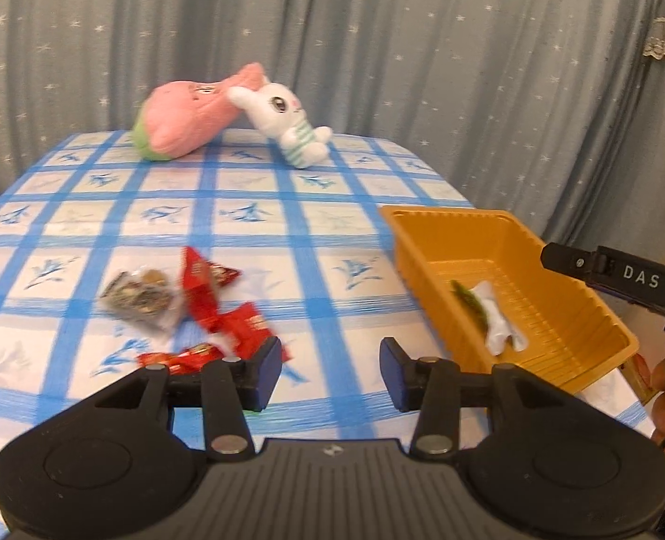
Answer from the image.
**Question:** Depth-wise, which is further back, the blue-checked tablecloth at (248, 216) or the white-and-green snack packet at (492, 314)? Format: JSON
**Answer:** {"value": "blue-checked tablecloth"}

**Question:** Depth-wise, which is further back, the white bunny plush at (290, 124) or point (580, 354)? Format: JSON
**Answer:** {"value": "white bunny plush at (290, 124)"}

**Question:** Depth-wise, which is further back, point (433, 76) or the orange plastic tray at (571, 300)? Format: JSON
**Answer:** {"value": "point (433, 76)"}

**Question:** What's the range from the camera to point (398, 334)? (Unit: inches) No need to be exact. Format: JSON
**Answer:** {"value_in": 13}

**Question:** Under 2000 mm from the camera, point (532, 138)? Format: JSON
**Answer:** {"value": true}

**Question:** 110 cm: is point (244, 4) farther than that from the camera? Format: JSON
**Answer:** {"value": false}

